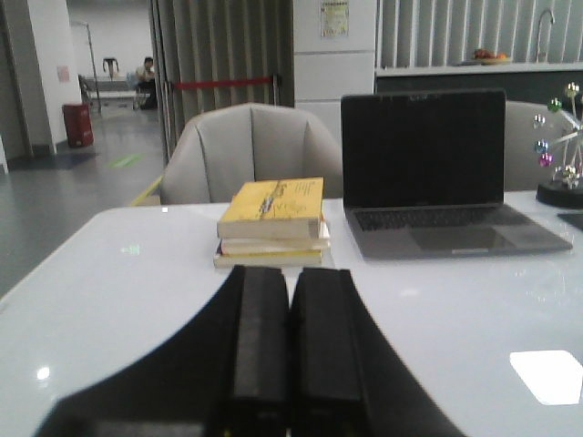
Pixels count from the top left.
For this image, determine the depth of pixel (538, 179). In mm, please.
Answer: 1068 mm
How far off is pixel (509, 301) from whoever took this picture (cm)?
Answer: 52 cm
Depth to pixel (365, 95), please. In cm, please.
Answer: 81 cm
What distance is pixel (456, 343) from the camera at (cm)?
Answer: 45 cm
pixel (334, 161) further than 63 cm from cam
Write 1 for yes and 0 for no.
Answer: 1
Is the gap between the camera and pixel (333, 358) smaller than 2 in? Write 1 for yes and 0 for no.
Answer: 0
